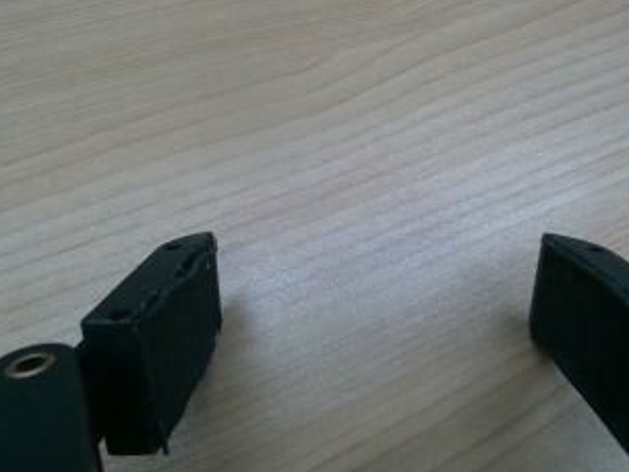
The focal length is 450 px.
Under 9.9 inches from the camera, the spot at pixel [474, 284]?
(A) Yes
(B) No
A

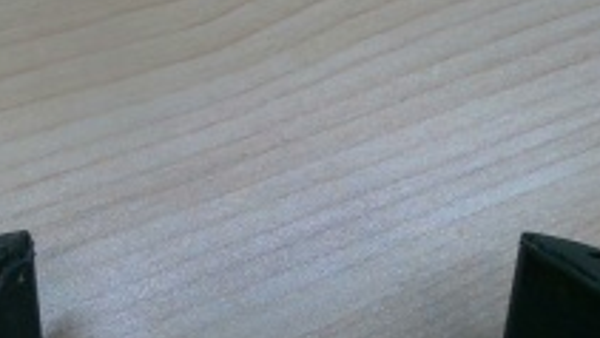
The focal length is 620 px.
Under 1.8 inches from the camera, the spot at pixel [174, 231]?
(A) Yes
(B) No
B

